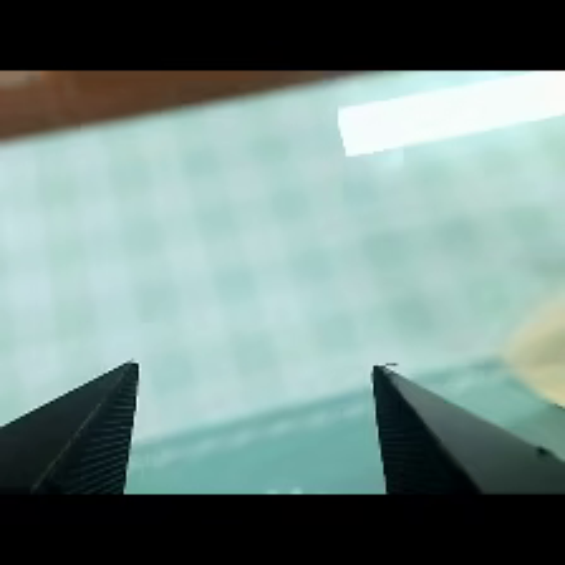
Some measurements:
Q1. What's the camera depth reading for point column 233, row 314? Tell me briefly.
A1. Point column 233, row 314 appears at a camera distance of 57.7 centimeters.

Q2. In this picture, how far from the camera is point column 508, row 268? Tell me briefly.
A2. The distance between the lens and point column 508, row 268 is 59.8 centimeters.

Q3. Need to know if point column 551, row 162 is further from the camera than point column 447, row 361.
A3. Yes.

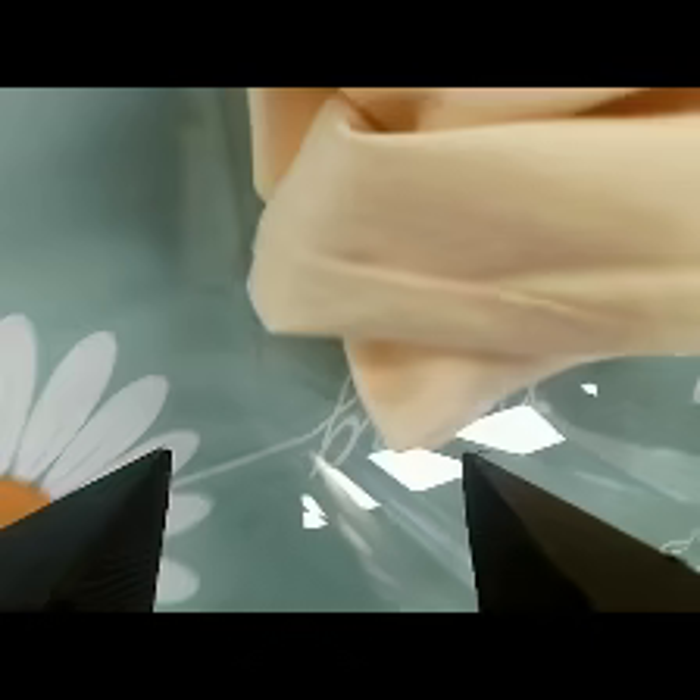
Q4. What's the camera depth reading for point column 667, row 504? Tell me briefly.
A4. Point column 667, row 504 appears at a camera distance of 33.7 centimeters.

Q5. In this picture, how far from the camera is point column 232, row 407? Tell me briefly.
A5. The distance between the lens and point column 232, row 407 is 22.0 centimeters.

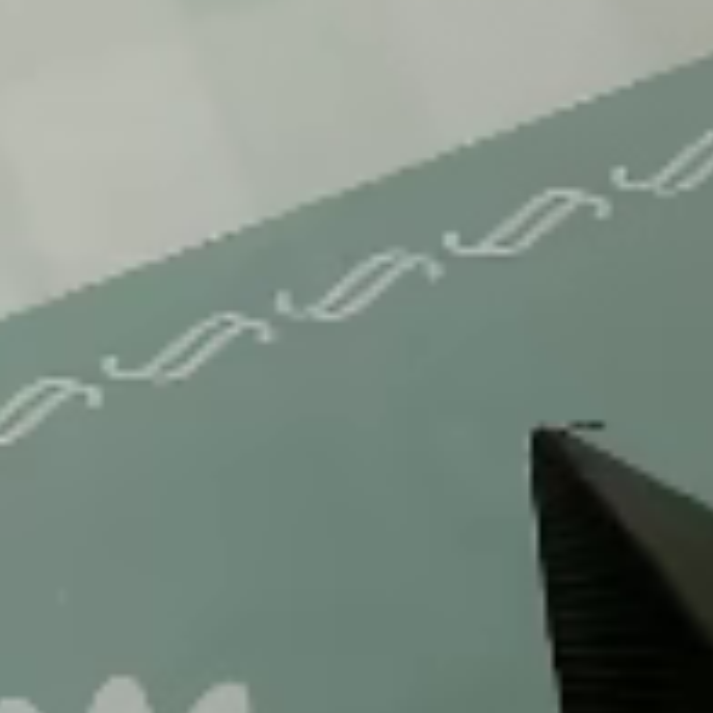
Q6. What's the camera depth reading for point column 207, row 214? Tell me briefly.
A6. Point column 207, row 214 appears at a camera distance of 33.1 centimeters.

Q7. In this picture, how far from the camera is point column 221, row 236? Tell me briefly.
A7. The distance between the lens and point column 221, row 236 is 33.2 centimeters.

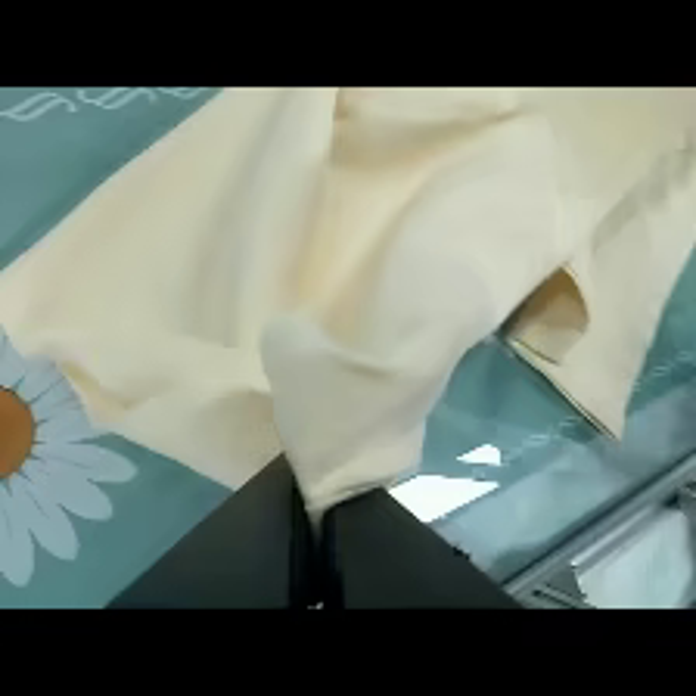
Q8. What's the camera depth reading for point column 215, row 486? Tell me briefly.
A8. Point column 215, row 486 appears at a camera distance of 33.8 centimeters.

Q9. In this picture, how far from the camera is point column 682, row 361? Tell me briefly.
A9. The distance between the lens and point column 682, row 361 is 55.5 centimeters.

